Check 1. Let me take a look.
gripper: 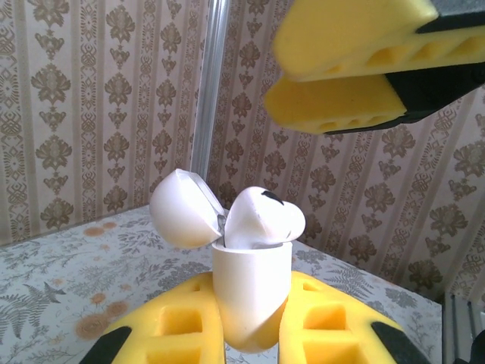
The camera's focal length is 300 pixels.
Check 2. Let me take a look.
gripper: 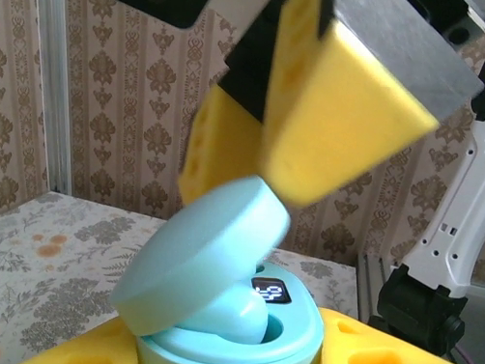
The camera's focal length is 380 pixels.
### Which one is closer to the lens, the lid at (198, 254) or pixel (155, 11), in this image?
lid at (198, 254)

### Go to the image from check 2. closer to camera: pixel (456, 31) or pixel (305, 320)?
pixel (305, 320)

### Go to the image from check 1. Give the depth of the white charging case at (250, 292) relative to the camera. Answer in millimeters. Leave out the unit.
69

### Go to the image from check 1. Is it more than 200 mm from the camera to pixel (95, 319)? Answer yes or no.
yes

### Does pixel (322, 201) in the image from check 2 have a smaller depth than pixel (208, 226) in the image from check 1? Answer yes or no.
no

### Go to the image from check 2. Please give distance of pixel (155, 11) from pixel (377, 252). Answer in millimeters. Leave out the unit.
735

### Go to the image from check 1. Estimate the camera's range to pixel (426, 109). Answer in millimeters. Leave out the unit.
134

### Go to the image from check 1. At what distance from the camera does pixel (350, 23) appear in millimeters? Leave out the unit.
73

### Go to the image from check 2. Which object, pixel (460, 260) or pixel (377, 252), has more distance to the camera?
pixel (377, 252)

